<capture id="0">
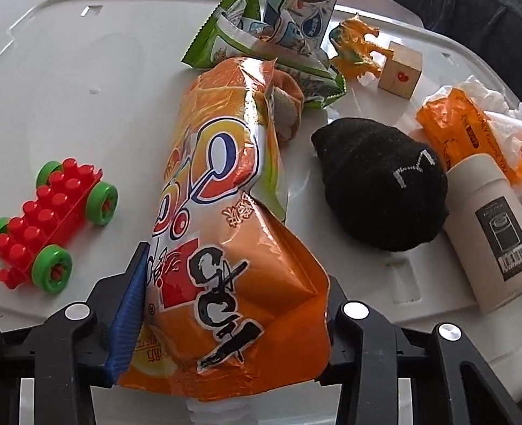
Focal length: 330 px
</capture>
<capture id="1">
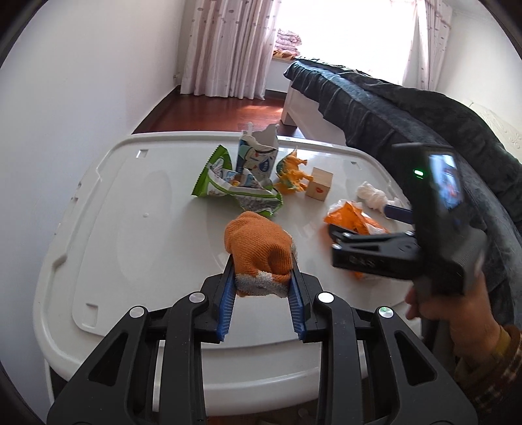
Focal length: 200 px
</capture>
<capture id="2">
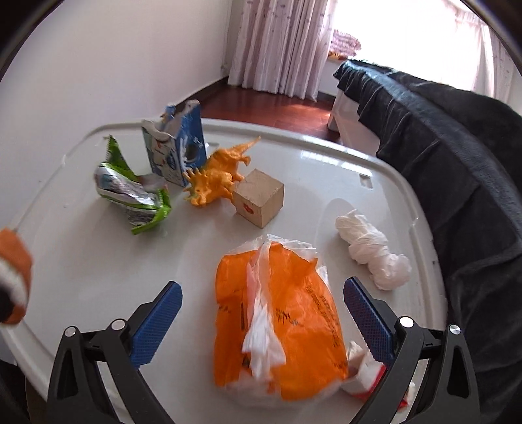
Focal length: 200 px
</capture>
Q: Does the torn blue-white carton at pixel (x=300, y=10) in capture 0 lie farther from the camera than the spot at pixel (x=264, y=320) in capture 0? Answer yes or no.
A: yes
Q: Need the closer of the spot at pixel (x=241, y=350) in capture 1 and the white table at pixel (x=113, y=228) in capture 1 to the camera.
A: the spot at pixel (x=241, y=350) in capture 1
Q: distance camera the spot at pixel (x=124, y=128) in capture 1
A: approximately 0.749 m
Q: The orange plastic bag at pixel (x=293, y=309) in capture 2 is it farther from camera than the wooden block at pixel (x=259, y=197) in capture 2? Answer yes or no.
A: no
